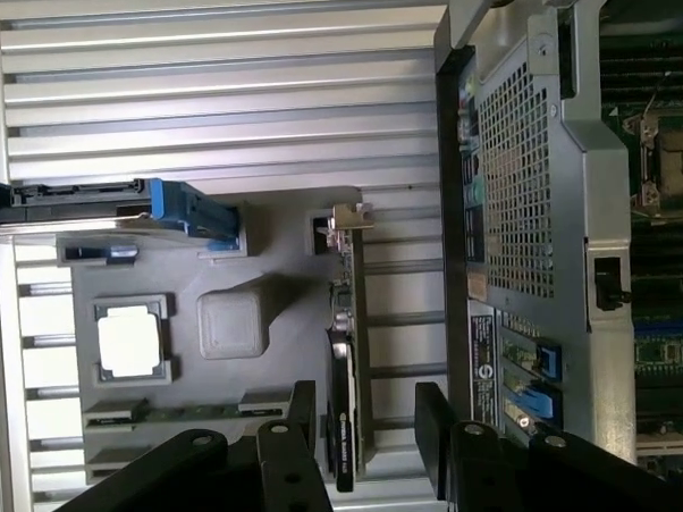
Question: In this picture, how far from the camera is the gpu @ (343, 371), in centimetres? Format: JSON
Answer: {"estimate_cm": 25.7}

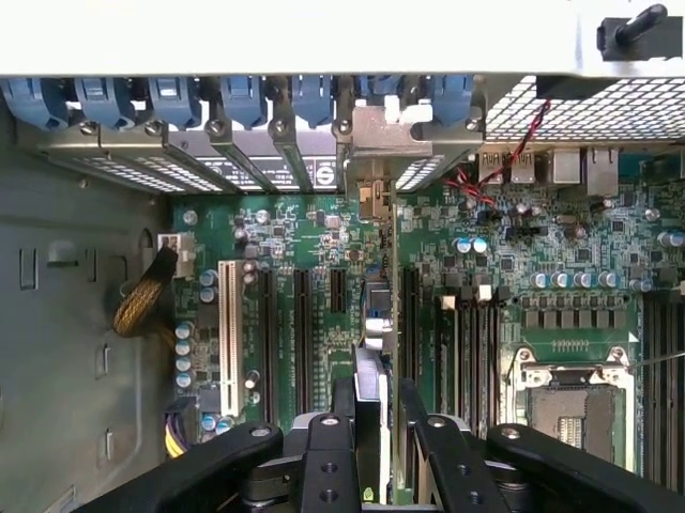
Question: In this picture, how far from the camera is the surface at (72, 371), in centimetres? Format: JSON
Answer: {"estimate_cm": 16.3}

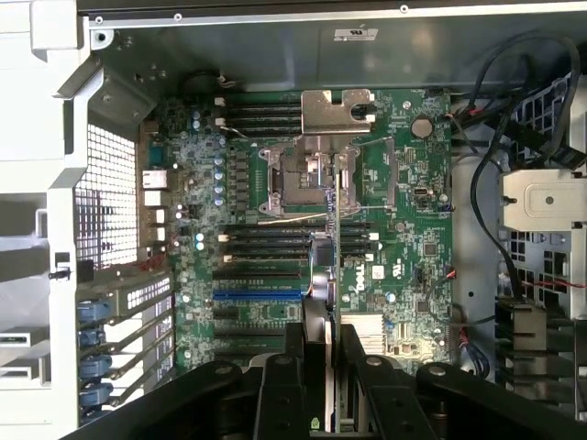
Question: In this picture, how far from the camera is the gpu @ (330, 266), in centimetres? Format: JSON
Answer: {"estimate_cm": 14.8}

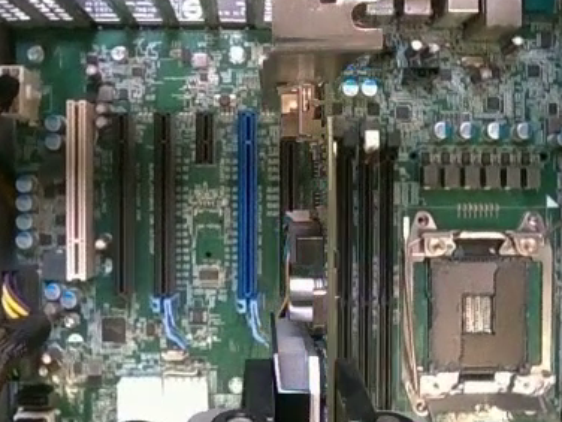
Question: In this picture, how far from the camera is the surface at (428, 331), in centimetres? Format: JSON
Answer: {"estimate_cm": 29.9}

